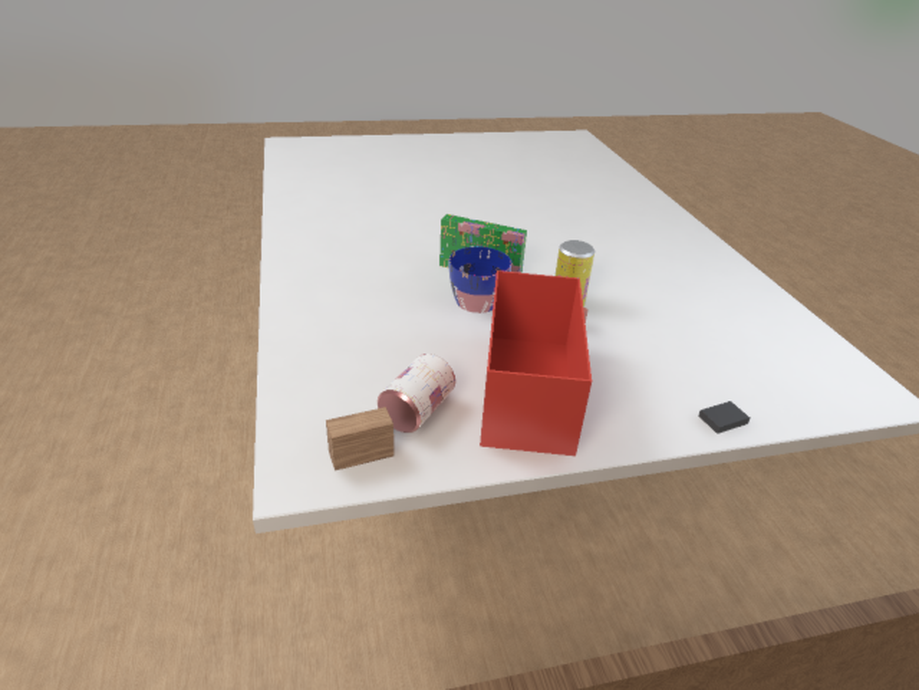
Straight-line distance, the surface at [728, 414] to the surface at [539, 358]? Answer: About 31 centimeters
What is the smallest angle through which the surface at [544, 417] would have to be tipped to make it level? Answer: About 90°
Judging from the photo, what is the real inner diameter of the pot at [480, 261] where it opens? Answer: About 11 centimeters
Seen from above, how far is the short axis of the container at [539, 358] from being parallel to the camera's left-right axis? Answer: About 3°
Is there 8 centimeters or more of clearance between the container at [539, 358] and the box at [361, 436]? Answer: Yes
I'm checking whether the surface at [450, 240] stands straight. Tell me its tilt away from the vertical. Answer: About 0°
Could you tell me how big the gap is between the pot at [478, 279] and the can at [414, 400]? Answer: About 22 centimeters
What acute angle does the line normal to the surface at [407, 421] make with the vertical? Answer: About 90°
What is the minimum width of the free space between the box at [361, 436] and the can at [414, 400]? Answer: About 2 centimeters
